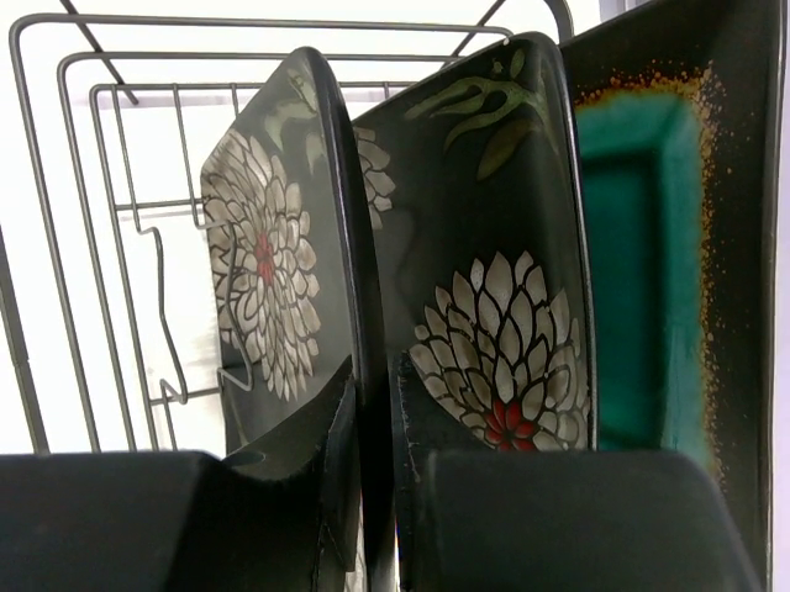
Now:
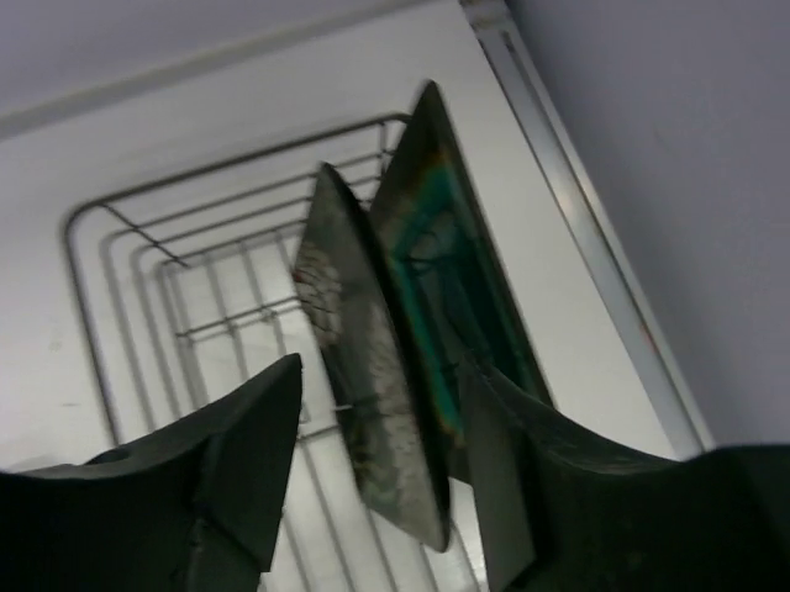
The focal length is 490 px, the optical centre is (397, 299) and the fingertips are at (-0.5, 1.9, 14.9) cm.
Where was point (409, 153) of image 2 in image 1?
[599, 54]
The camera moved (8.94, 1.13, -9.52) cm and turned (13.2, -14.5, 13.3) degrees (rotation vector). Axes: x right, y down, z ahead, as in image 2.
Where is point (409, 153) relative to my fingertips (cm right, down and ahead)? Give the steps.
In image 1: (599, 54)
Lens distortion: small
Corrected for the turn = (599, 54) rotated by (-13.2, 14.5, -13.3) degrees = (679, 107)
Parallax in x = 679 - 409 = 270 px
Pixels from centre = 679 - 397 = 282 px
Depth = (focal length * move right - pixels from centre * move ahead) / parallax = (490 * 8.94 - 282 * (-9.52)) / 270 = (4380.6 - (-2684.64)) / 270 = 7065.24 / 270 = 26.2 cm
Right of the camera = (x - centre x) * depth / focal length = (409 - 397) * 26.2 / 490 = 0.6 cm
Down from the camera = (y - centre y) * depth / focal length = (153 - 299) * 26.2 / 490 = -7.8 cm
From the fingertips = (right, down, depth) - fingertips = (0.6, -7.8, 26.2) - (-0.5, 1.9, 14.9) = (1.1, -9.7, 11.3) cm
Would closing now pinch that exact spot? no
